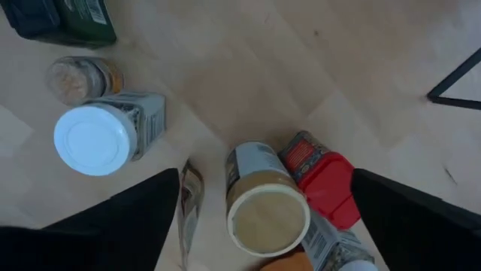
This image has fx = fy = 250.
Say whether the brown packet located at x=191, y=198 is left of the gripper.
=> yep
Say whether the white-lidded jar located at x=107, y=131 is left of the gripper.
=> yep
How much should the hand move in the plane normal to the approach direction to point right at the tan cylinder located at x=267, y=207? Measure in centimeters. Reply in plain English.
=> The in-plane displacement from the gripper axis to the tan cylinder located at x=267, y=207 amounts to 0.7 centimeters to the right and 5.0 centimeters down.
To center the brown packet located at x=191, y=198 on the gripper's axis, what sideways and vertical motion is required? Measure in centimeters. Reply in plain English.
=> The in-plane displacement from the gripper axis to the brown packet located at x=191, y=198 amounts to 5.7 centimeters to the left and 7.5 centimeters down.
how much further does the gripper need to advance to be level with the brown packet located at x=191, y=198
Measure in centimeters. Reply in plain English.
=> The remaining forward travel before the fingers are even with the brown packet located at x=191, y=198 is 9.2 centimeters.
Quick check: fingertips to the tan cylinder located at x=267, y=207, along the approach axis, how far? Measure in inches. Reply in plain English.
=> Moving straight along its axis, the tool tip reaches the level of the tan cylinder located at x=267, y=207 after 1.8 inches.
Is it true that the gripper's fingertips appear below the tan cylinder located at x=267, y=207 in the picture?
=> Nope.
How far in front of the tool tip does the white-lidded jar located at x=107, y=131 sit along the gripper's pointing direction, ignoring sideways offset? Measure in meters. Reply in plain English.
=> In the pointing direction, the distance still to close between the jaws and the white-lidded jar located at x=107, y=131 is 0.044 meters.
